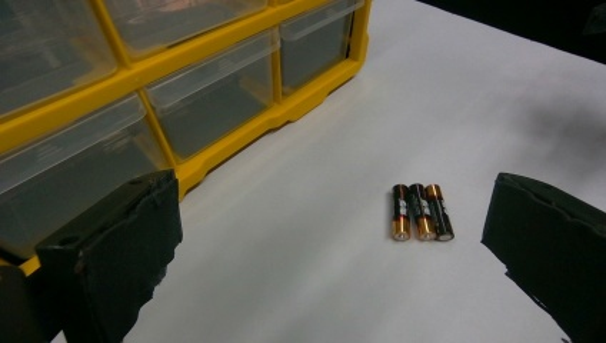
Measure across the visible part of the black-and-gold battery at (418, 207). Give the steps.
True size ≈ 5.0 cm
Edge pixels: (413, 184), (427, 241)
Size in pixels = √((427 − 413)² + (241 − 184)²) = 59 px
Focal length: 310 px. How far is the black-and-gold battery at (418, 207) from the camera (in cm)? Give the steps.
Distance from the camera = focal length × true size ÷ size in pixels = 310 × 5.0 ÷ 59 = 26.3 cm
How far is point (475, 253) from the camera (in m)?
0.243
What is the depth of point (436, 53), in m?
0.433
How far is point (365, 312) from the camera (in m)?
0.214
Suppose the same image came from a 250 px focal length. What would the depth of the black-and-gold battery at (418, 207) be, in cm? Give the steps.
Distance from the camera = focal length × true size ÷ size in pixels = 250 × 5.0 ÷ 59 = 21.2 cm
